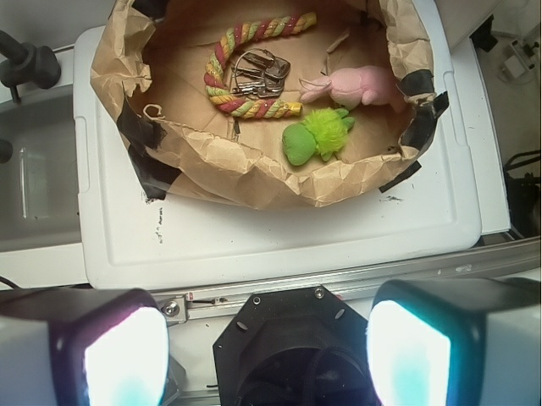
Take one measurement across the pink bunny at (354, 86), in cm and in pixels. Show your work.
Actual size: about 3.7 cm
Edge pixels: (352, 109), (356, 67)
Apparent size = sqrt((356 - 352)^2 + (109 - 67)^2) = 42 px
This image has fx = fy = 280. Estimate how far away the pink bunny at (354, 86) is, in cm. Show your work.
Distance = focal length * actual size / apparent size = 280 * 3.7 / 42 = 24.7 cm
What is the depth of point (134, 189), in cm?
30.8
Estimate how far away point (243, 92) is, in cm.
29.1
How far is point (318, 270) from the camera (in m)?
0.298
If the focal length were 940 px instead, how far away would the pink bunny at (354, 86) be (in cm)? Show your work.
Distance = focal length * actual size / apparent size = 940 * 3.7 / 42 = 82.8 cm
